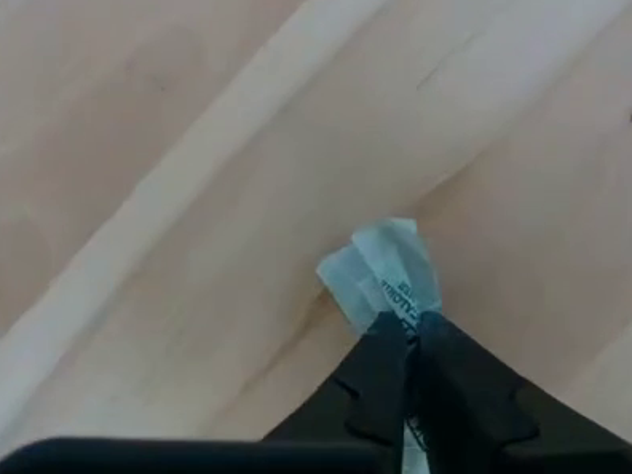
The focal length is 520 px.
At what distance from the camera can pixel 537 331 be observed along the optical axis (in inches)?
4.09

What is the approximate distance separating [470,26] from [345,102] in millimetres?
28

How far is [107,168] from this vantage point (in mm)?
106

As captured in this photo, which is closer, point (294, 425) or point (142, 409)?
point (294, 425)

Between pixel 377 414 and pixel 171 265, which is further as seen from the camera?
pixel 171 265

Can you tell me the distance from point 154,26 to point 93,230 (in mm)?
42

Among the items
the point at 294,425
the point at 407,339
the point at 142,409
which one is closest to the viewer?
the point at 294,425

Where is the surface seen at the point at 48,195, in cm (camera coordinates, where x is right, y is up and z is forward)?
(-5.4, 0.8, 10.8)

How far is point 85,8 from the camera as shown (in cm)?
10.3

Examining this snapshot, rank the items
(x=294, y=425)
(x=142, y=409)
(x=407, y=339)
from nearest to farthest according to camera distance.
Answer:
(x=294, y=425)
(x=407, y=339)
(x=142, y=409)

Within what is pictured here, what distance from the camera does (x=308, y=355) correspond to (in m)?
0.11

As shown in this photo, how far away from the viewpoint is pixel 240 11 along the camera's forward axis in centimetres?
10.1

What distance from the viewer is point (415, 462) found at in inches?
3.98

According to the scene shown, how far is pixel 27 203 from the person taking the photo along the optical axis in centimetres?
10.8

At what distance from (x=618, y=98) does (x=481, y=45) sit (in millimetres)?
29

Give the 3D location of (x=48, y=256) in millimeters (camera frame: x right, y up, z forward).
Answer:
(-55, -4, 109)

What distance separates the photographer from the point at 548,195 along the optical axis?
3.98 inches

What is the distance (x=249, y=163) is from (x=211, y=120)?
0.01 meters

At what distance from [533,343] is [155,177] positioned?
0.277ft

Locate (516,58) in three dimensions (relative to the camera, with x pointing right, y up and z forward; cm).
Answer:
(3.9, 3.5, 9.9)

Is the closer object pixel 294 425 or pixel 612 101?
pixel 294 425

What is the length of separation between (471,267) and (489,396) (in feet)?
0.14

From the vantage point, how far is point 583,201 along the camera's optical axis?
0.330ft
